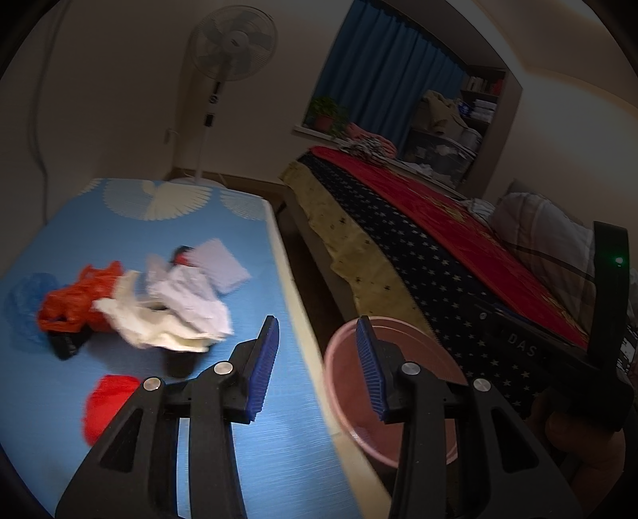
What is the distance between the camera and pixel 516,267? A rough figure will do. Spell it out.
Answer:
Fifty centimetres
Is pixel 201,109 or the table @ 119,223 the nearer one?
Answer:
The table @ 119,223
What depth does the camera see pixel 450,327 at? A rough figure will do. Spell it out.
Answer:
Thirty-six centimetres
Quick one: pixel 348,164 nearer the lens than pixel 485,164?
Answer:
Yes
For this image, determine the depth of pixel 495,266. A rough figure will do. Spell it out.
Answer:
Thirty-nine centimetres
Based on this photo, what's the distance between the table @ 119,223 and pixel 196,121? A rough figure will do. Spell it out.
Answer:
One hundred twenty-four centimetres
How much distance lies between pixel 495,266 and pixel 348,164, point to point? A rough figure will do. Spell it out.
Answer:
Sixty-one centimetres
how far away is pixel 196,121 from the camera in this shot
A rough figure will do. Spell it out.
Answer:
One hundred twenty centimetres
